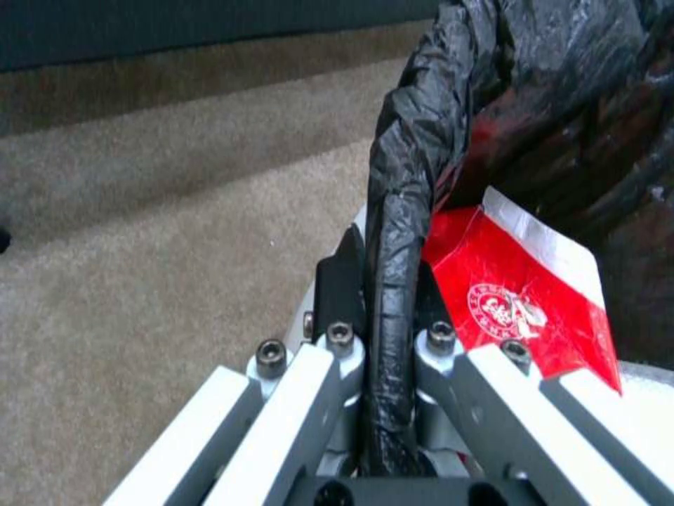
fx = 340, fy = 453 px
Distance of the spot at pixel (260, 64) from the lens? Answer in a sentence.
The spot at pixel (260, 64) sits about 58.8 centimeters away.
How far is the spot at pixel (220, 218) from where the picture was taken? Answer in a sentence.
It's roughly 46.7 centimeters from the lens.
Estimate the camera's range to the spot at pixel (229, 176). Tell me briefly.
Close to 49.3 centimeters.
